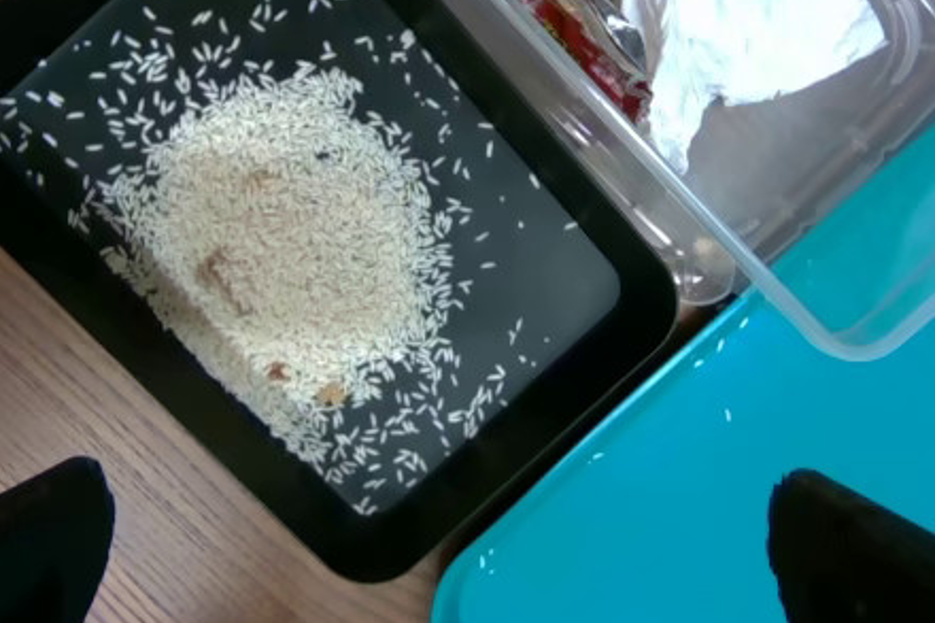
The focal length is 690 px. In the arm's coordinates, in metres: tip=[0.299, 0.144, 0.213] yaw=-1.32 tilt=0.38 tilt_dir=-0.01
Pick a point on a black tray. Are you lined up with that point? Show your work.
Black tray: at (24, 30)
Going straight down, the gripper lands at: (393, 286)
Offset right in the image ≈ -0.146 m
Offset up in the image ≈ 0.106 m
Image right, in the arm's axes = (cos(yaw), sin(yaw)) = (cos(-1.32), sin(-1.32)) = (0.248, -0.969)
Image up, in the arm's axes = (-sin(yaw), cos(yaw)) = (0.969, 0.248)
Move = offset right × image right + offset up × image up = -0.146 × (0.248, -0.969) + 0.106 × (0.969, 0.248) = (0.067, 0.168) m
Target = tip + move = (0.299, 0.144) + (0.067, 0.168) = (0.366, 0.312) m
Distance to move = √(0.067² + 0.168²) = 0.181 m
Lined up (within 0.02 m)? 0.181 ≥ 0.02, so no
